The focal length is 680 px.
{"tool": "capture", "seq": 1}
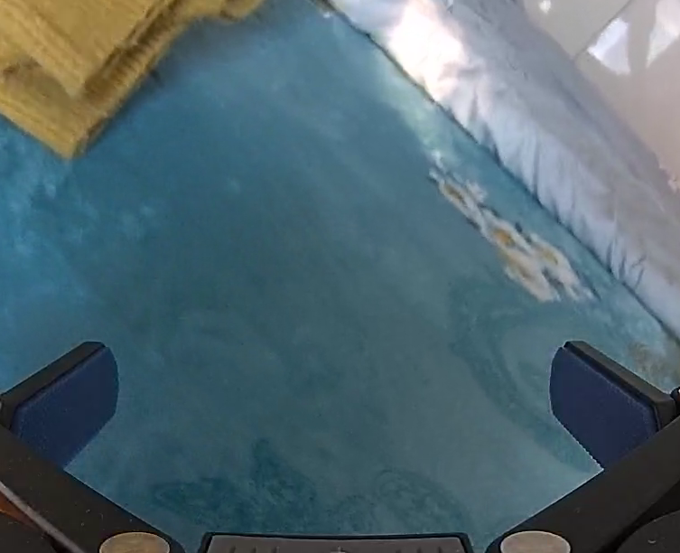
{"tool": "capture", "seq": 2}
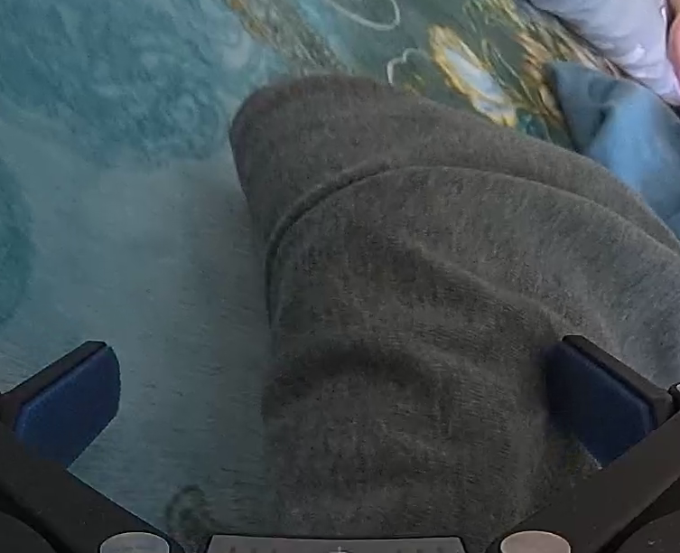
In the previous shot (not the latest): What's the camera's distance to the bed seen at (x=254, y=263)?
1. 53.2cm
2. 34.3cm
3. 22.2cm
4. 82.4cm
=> 2.
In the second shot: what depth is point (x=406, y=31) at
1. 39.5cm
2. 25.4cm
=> 1.
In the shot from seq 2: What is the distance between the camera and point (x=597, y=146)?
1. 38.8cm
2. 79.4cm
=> 1.
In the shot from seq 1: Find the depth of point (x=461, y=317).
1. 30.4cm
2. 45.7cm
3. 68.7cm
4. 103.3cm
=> 2.
